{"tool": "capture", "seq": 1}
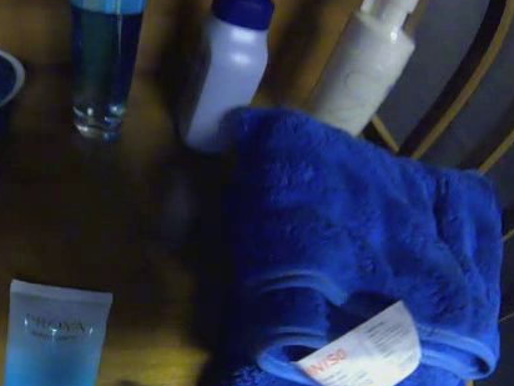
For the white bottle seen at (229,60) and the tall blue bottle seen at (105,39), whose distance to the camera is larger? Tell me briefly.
Probably the white bottle.
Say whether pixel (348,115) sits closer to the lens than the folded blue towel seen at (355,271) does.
no
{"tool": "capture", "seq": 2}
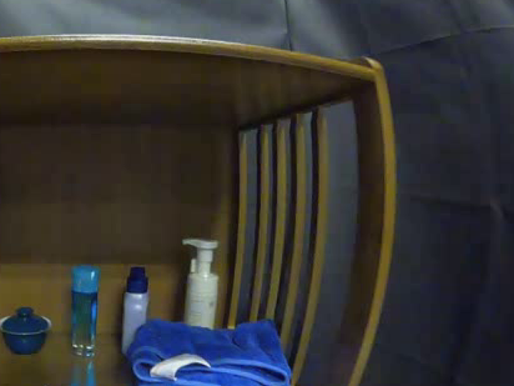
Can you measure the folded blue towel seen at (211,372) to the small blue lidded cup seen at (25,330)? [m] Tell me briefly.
The distance is about 0.263 meters.
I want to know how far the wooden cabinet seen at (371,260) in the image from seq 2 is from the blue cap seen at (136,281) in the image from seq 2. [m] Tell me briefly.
About 0.310 meters apart.
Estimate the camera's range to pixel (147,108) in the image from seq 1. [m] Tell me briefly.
Close to 0.271 meters.
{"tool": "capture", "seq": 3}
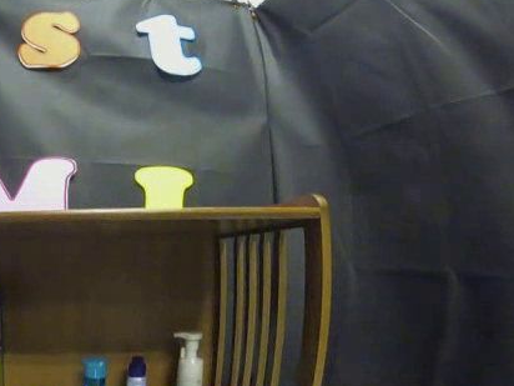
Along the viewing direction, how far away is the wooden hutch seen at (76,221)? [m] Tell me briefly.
Roughly 0.390 meters from the viewpoint.
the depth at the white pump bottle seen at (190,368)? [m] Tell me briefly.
I'd estimate 0.614 meters.
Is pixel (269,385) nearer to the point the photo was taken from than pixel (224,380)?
yes
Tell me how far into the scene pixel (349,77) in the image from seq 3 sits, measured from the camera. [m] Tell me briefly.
1.185 meters.
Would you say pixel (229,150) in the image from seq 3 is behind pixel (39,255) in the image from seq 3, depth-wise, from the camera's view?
yes
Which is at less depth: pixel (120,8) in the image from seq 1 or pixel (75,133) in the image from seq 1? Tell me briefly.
I'd say pixel (120,8) in the image from seq 1.
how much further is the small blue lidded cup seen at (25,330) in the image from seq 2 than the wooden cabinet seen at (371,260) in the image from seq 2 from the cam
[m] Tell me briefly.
It's 0.087 meters deeper.
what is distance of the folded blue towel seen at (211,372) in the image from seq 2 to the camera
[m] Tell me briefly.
0.362 meters, roughly.
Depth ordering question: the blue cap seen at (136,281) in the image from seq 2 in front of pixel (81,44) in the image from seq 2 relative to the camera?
no
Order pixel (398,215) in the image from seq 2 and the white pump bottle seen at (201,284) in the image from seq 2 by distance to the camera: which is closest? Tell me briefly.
Pretty sure it's the white pump bottle seen at (201,284) in the image from seq 2.
